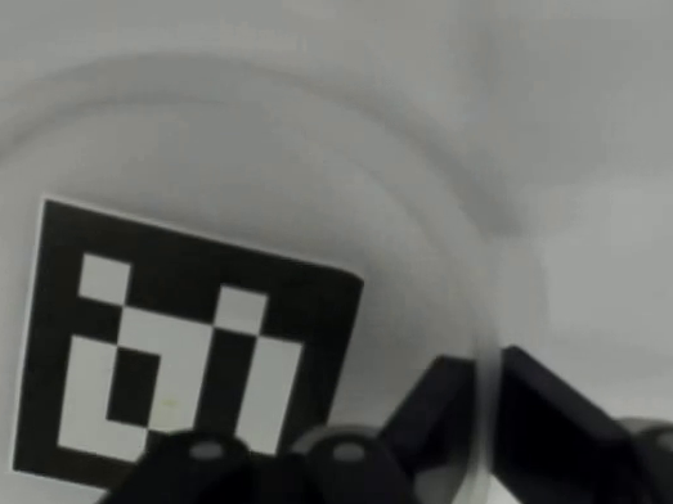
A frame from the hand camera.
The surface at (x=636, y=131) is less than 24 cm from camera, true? yep
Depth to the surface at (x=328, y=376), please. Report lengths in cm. about 18 cm
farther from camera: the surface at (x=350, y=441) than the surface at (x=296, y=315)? nope
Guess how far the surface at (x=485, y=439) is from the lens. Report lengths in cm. about 13 cm
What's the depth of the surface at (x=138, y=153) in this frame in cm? about 16 cm
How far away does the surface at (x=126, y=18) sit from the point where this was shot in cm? about 15 cm
